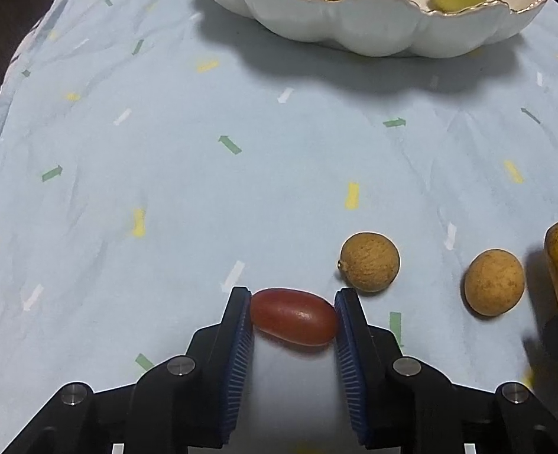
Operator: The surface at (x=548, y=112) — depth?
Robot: 18.6cm.
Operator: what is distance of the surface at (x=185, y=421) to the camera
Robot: 6.8cm.
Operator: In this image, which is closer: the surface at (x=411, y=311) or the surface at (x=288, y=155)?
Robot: The surface at (x=411, y=311).
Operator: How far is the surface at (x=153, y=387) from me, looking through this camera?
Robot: 7.1cm.
